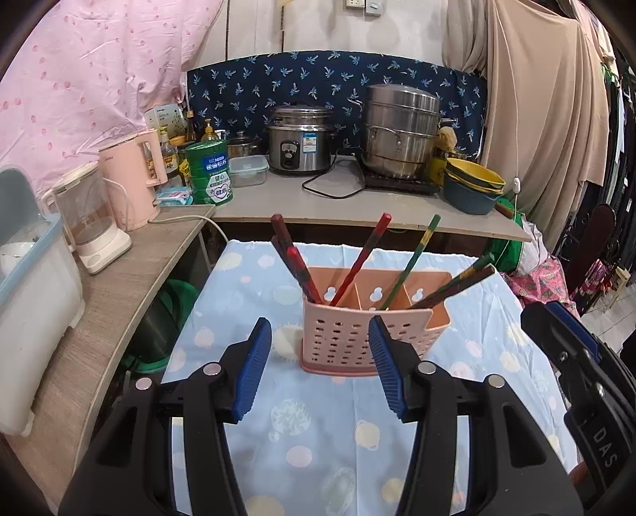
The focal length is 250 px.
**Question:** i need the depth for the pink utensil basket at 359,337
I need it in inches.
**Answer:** 10.3

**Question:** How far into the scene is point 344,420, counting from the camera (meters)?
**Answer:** 0.261

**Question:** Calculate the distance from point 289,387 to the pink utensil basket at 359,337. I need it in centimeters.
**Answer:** 12.5

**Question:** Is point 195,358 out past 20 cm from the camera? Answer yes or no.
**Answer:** Yes

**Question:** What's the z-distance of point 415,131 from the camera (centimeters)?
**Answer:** 66.2

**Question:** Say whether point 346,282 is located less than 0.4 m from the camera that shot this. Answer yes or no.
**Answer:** Yes

